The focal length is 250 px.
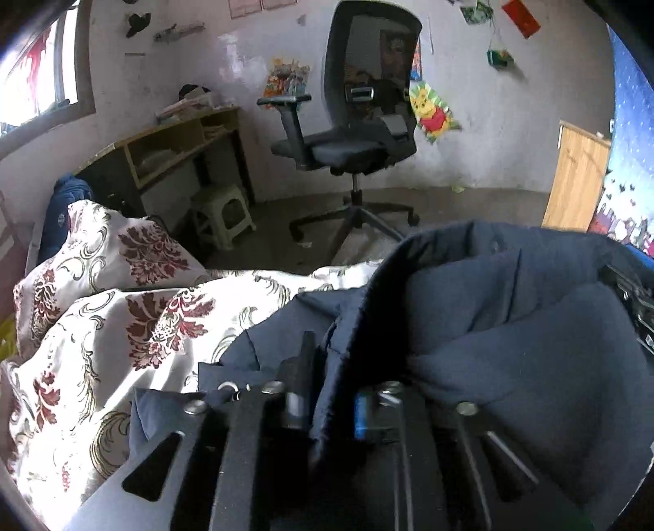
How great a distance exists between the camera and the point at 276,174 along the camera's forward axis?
1.573 metres

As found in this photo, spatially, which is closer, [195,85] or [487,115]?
[195,85]

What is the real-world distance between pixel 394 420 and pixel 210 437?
0.193 feet

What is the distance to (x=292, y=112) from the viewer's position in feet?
2.153

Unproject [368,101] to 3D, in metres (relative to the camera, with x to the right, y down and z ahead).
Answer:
(0.126, -0.531, 0.624)

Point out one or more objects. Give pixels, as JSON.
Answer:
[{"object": "floral bedspread", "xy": [101, 326]}, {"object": "navy jacket", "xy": [510, 326]}]

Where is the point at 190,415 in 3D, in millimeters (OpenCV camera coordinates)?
(-45, 46, 63)

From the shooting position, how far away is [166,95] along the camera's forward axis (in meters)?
0.953

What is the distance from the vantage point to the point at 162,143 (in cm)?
64.8

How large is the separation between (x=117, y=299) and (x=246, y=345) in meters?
0.233

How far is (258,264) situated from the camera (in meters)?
1.140

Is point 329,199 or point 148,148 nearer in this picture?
point 148,148

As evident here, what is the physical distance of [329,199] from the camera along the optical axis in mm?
1584

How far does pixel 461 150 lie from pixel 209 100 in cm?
170.0

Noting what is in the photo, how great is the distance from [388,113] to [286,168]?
994 millimetres

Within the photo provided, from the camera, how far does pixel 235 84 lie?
114.0 cm

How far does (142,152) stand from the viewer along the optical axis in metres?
0.532

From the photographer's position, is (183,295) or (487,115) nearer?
(183,295)
